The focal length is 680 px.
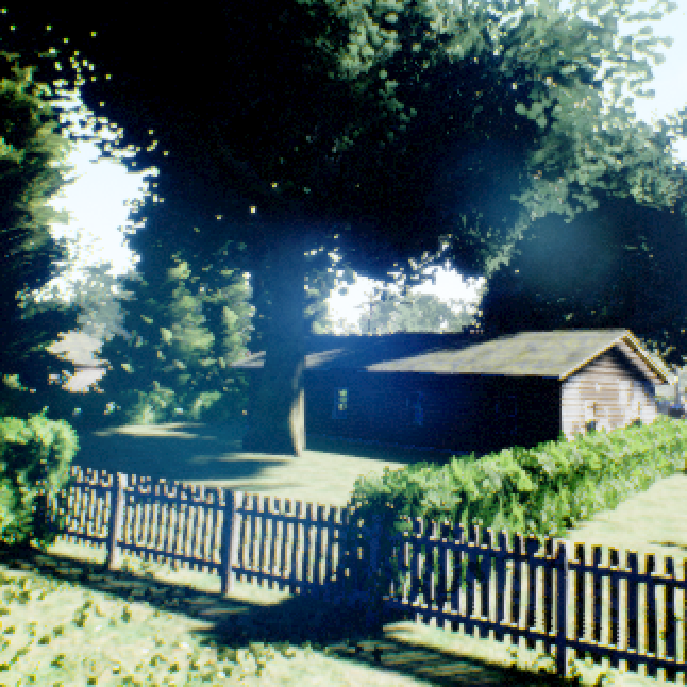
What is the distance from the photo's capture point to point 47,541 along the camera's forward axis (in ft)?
41.4

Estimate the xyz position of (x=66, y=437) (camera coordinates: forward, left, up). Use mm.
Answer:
(12673, 4527, -1472)

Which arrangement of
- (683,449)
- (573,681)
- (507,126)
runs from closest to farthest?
(573,681), (507,126), (683,449)

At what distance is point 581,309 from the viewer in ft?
149

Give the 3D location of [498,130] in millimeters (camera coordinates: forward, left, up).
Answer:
(22555, -5480, 7478)

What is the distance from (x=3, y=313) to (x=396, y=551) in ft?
130

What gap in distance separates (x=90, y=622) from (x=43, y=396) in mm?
30174

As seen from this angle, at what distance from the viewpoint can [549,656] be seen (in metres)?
8.12

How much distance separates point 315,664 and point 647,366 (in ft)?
97.1

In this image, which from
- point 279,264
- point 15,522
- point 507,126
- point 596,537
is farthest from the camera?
point 279,264

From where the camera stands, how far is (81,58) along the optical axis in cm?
2593

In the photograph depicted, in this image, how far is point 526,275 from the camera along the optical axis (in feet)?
157

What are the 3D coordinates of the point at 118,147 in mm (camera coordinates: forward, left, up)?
(26530, 8235, 7514)

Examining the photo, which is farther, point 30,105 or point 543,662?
point 30,105

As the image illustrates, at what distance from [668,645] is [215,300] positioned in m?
43.4

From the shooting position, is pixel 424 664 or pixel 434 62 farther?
pixel 434 62

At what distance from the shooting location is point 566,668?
7680 millimetres

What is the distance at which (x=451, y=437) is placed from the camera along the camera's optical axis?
100 ft

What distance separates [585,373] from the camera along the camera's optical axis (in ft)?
92.5

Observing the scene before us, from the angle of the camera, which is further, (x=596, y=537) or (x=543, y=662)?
(x=596, y=537)

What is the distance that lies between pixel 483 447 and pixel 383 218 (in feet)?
35.5

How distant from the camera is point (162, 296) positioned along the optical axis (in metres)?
44.5

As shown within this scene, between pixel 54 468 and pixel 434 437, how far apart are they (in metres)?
20.7
